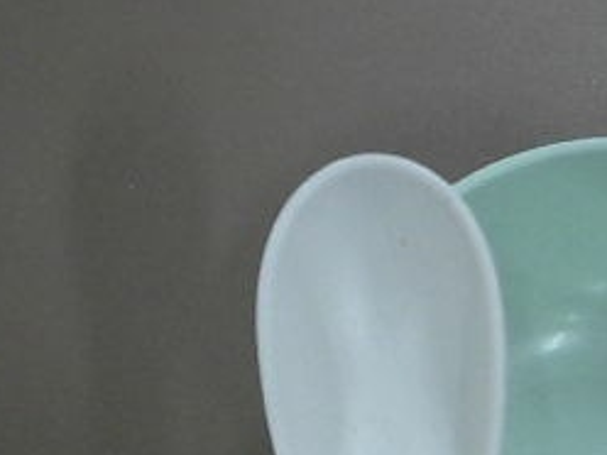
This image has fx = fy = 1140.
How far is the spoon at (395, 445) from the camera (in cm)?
16.9
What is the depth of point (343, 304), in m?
0.19
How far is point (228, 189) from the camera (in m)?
0.29
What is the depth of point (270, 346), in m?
0.18
